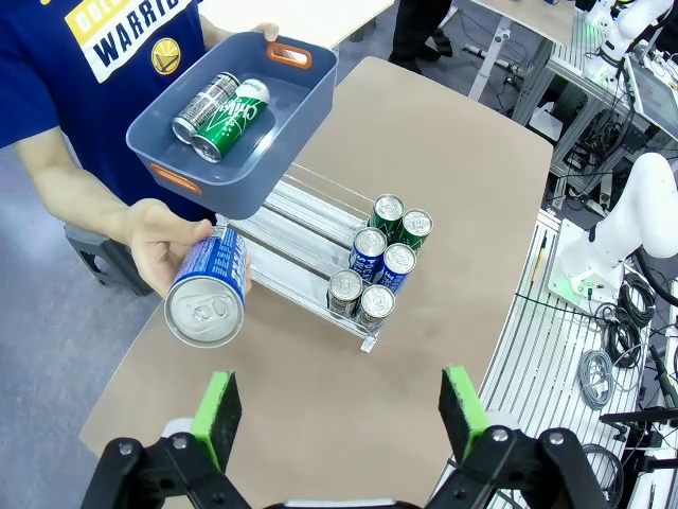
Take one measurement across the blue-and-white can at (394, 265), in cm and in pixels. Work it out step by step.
True size ≈ 4.6 cm
Edges: (382, 259), (408, 273)
Apparent size = √((408 − 382)² + (273 − 259)²) = 30 px
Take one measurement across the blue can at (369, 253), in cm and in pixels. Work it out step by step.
True size ≈ 4.6 cm
Edges: (353, 247), (380, 258)
Apparent size = √((380 − 353)² + (258 − 247)²) = 29 px
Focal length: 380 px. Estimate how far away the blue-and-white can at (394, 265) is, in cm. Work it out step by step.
Depth = focal length × true size ÷ apparent size = 380 × 4.6 ÷ 30 = 58.3 cm
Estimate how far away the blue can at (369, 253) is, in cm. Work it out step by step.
Depth = focal length × true size ÷ apparent size = 380 × 4.6 ÷ 29 = 60.3 cm
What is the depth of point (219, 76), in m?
0.515
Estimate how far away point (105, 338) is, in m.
1.457
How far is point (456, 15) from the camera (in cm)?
281.2
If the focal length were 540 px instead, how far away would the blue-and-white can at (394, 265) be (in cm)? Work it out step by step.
Depth = focal length × true size ÷ apparent size = 540 × 4.6 ÷ 30 = 82.8 cm
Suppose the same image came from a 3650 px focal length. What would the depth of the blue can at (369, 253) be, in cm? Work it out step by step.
Depth = focal length × true size ÷ apparent size = 3650 × 4.6 ÷ 29 = 579.0 cm
